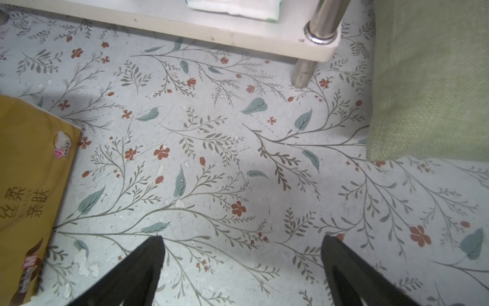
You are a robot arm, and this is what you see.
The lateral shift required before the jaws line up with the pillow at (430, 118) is 0.12 m right.
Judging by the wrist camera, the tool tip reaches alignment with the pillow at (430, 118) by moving up.
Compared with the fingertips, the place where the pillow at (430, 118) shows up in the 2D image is higher.
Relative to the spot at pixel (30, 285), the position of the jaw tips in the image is higher.
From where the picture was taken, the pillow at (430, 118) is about 0.11 m away.
